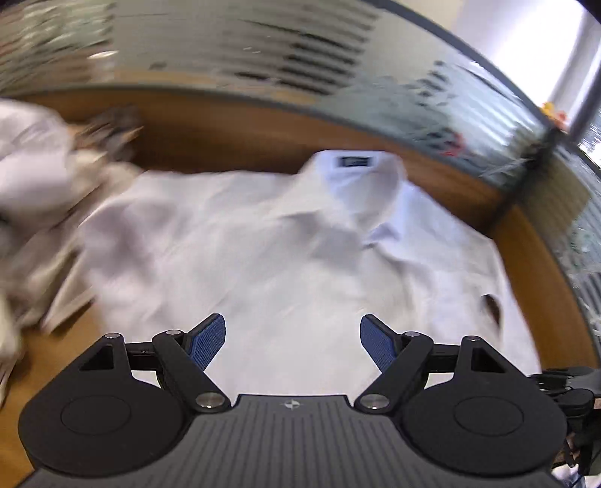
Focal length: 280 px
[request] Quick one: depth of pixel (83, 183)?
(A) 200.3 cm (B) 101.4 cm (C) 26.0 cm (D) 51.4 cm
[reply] C
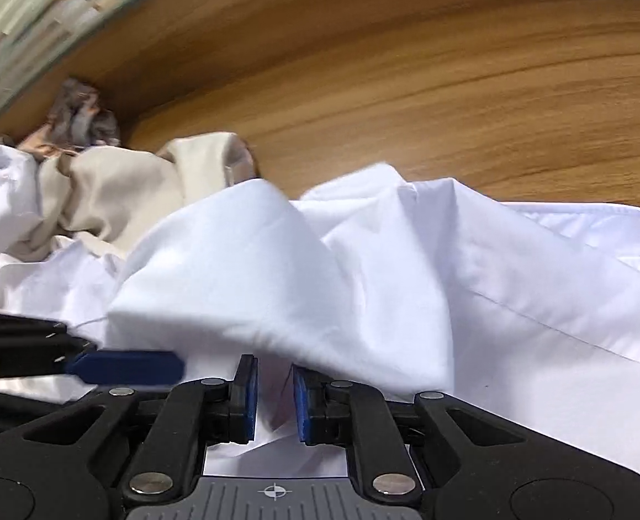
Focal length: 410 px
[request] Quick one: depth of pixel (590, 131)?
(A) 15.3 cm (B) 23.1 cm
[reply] B
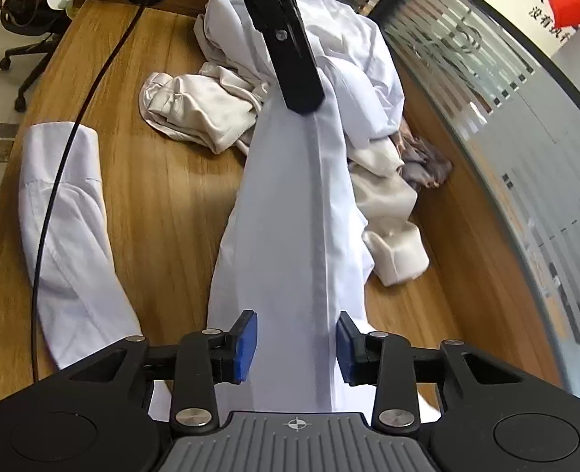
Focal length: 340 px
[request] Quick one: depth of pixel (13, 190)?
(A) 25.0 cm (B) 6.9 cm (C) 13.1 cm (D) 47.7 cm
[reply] A
